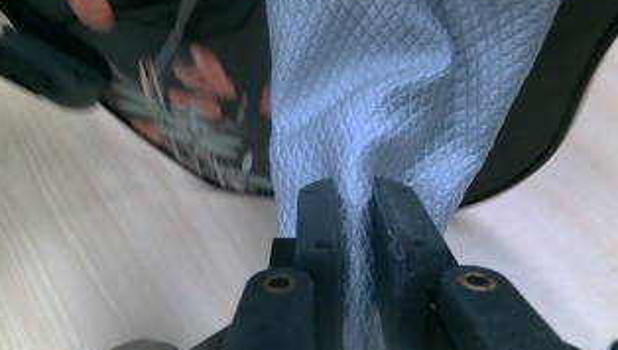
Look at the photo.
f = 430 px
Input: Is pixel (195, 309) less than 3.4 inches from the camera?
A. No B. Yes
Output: A. No
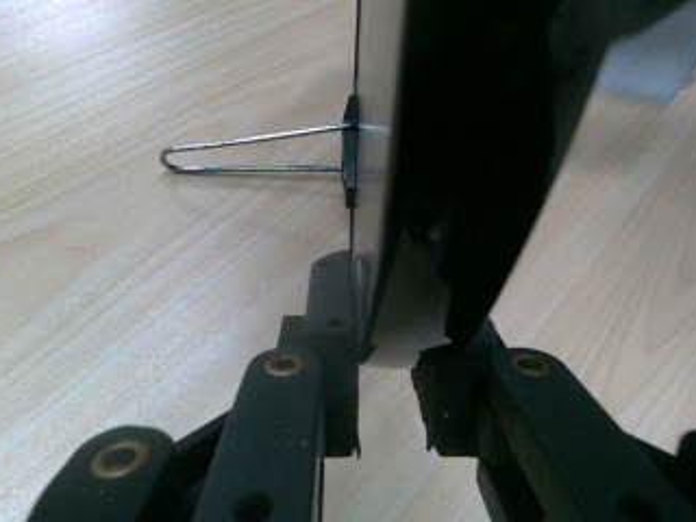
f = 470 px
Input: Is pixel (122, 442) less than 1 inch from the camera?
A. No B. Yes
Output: A. No
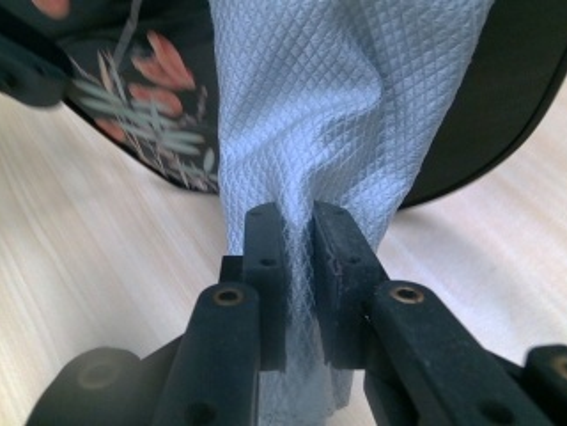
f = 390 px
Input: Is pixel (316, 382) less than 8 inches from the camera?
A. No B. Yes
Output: B. Yes
